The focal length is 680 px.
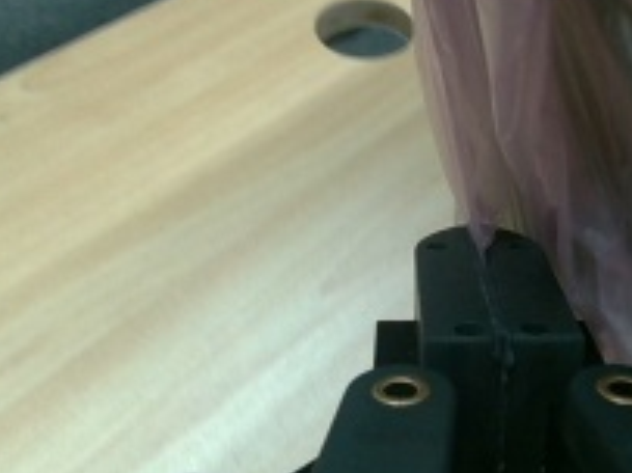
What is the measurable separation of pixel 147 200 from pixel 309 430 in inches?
4.60

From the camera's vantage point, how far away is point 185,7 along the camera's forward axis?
1.175ft

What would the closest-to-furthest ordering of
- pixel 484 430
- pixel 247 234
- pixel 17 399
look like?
pixel 484 430 → pixel 17 399 → pixel 247 234

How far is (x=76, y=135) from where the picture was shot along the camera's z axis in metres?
0.304

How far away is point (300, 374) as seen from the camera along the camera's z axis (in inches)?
9.01

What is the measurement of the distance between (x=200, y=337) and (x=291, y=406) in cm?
4.1

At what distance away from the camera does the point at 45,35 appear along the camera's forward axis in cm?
140.9

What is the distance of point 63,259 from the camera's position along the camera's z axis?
0.264 meters

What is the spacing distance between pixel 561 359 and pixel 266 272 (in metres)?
0.182

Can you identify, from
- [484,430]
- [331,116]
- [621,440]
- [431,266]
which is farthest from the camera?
[331,116]

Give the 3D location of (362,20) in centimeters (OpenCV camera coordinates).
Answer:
(2.6, -11.3, 36.1)

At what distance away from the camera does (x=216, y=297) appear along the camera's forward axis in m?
0.250

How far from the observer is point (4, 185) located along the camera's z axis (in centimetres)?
28.8

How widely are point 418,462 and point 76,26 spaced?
1.502 metres

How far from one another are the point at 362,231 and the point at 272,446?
91mm

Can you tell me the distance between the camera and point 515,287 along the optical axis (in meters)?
0.093

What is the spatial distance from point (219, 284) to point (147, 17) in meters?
0.167

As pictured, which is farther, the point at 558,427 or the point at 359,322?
the point at 359,322

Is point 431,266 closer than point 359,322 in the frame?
Yes

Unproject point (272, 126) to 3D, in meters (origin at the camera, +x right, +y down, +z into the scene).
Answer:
(-0.018, -0.048, 0.304)

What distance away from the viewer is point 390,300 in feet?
0.805

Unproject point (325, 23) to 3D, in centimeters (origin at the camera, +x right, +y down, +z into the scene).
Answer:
(0.6, -10.9, 35.6)

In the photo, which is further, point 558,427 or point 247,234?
point 247,234
